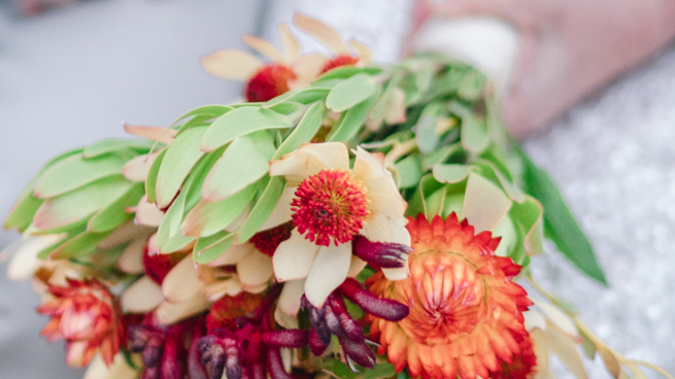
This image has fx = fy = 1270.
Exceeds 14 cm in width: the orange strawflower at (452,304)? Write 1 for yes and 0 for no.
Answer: 0
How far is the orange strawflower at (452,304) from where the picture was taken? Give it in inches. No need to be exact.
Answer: The depth of the orange strawflower at (452,304) is 20 in.
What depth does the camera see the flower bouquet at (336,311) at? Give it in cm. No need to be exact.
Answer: Looking through the camera, the flower bouquet at (336,311) is about 52 cm away.
